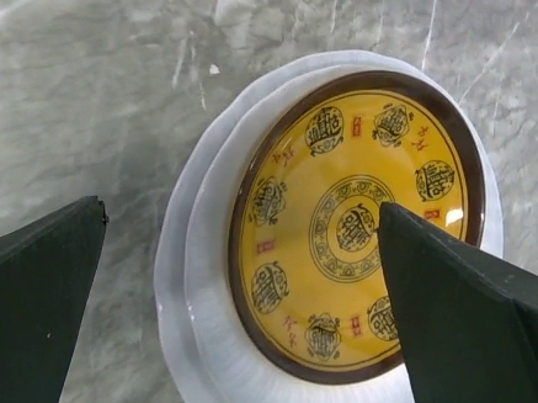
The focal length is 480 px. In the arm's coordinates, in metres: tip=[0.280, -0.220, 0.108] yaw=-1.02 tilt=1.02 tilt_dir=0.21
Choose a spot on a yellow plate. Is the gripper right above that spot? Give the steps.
Yellow plate: pixel (372, 138)
Going straight down, the gripper lands at: (184, 202)
Offset right in the image ≈ 0.096 m
Offset up in the image ≈ 0.030 m
Image right, in the arm's axes = (cos(yaw), sin(yaw)) = (cos(-1.02), sin(-1.02)) = (0.523, -0.852)
Image up, in the arm's axes = (-sin(yaw), cos(yaw)) = (0.852, 0.523)
Move = offset right × image right + offset up × image up = 0.096 × (0.523, -0.852) + 0.030 × (0.852, 0.523) = (0.076, -0.066) m
Target = tip + move = (0.280, -0.220) + (0.076, -0.066) = (0.356, -0.286) m
Length of the move = √(0.076² + (-0.066)²) = 0.101 m
Lined up (within 0.02 m)? 0.101 ≥ 0.02, so no
